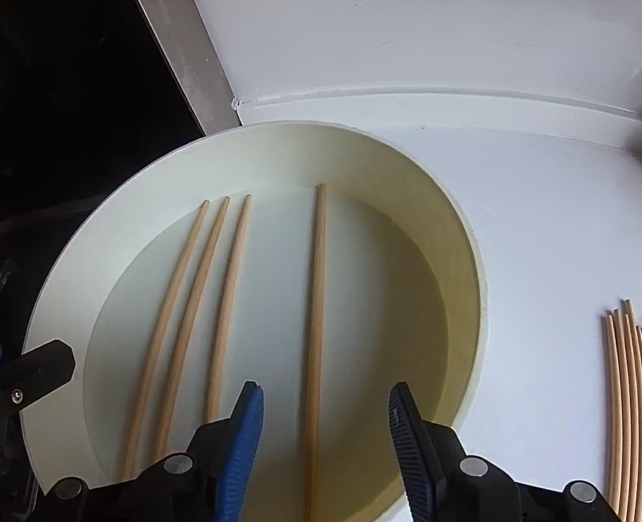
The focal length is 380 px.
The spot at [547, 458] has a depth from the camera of 165 millimeters.
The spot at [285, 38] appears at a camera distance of 313 millimeters.
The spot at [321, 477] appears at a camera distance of 166 millimeters.
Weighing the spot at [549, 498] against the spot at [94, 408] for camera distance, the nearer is the spot at [549, 498].
